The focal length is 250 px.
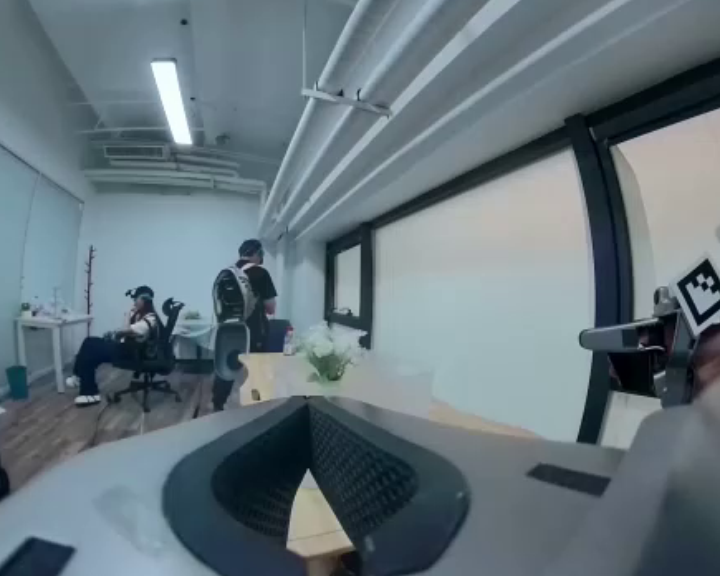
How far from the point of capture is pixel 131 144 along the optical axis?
197.0 cm

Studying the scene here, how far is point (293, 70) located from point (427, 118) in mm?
1698

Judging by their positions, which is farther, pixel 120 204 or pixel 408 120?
pixel 120 204

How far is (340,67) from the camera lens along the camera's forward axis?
0.768 meters

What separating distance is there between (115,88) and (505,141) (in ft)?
11.564

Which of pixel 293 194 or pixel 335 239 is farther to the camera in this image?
pixel 335 239

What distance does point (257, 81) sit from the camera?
1.918 meters

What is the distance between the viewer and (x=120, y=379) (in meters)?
1.932

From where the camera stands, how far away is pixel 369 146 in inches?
54.45

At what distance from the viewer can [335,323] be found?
2.805 meters

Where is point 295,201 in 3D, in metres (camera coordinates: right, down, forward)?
(-0.560, -0.788, 2.119)

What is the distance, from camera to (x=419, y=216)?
5.580 ft

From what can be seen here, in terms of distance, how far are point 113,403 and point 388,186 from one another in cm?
296.4

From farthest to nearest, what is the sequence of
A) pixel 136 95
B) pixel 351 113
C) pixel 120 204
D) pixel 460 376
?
1. pixel 120 204
2. pixel 136 95
3. pixel 460 376
4. pixel 351 113

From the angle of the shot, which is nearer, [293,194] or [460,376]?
[460,376]

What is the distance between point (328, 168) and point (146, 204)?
3121 millimetres

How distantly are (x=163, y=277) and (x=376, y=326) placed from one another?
9.760 ft

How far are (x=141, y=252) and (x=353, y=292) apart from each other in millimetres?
3015

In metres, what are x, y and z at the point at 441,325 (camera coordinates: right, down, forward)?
(0.491, 0.223, 1.526)

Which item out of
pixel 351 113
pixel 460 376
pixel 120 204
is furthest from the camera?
pixel 120 204

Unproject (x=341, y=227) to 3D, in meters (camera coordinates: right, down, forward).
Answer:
(-0.160, -0.569, 2.320)

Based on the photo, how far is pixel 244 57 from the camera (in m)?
1.586

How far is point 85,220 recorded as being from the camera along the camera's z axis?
2158 millimetres
